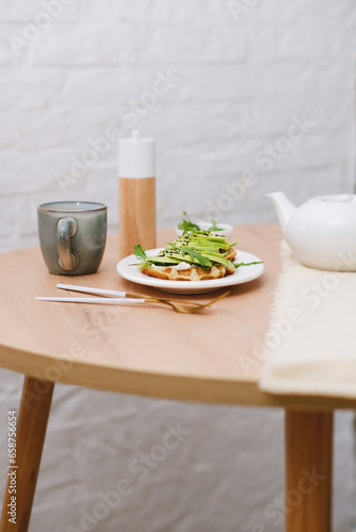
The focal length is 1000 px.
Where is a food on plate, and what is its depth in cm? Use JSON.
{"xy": [191, 258], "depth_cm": 119.4}
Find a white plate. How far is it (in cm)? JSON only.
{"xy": [191, 285], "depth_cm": 114.4}
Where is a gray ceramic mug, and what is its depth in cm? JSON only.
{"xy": [73, 236], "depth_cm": 123.4}
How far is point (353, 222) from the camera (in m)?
1.230
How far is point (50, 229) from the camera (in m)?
1.236
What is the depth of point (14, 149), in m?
1.657
